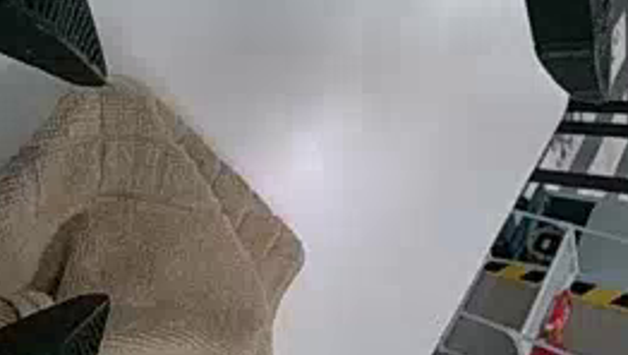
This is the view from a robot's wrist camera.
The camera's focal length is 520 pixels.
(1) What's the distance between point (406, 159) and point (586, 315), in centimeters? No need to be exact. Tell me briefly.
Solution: ~205 centimeters
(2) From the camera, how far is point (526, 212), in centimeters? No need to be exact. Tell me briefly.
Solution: 267 centimeters or so.
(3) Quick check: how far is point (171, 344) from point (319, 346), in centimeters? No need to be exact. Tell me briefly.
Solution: Looks like 18 centimeters.
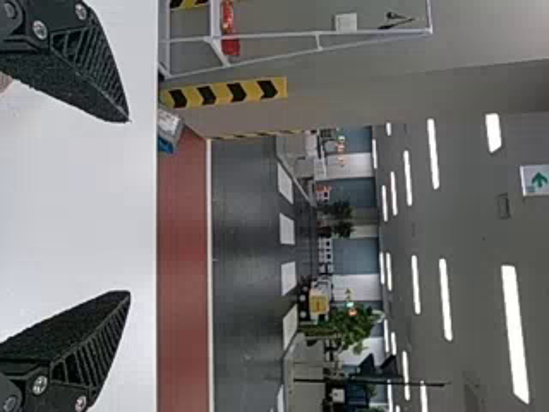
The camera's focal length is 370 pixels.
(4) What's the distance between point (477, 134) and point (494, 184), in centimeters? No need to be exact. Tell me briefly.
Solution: ~74 centimeters
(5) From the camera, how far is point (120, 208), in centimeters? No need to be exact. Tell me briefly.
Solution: 47 centimeters or so.
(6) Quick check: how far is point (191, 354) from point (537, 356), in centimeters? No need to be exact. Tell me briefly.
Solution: Looks like 297 centimeters.
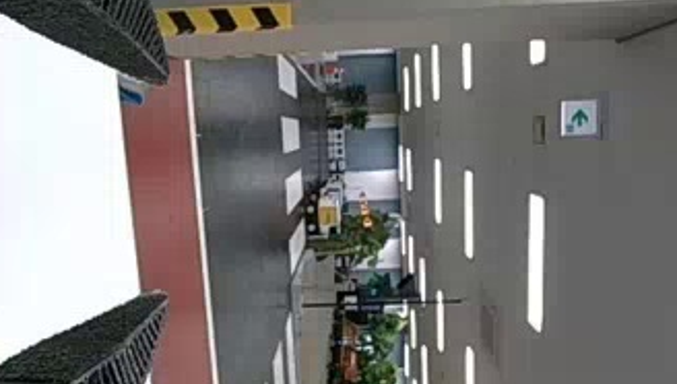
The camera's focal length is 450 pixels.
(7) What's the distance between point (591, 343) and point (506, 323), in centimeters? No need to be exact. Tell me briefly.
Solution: ~195 centimeters
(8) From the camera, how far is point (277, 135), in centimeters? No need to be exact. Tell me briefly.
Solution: 628 centimeters or so.
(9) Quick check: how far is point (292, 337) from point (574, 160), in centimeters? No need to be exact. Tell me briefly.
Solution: Looks like 457 centimeters.
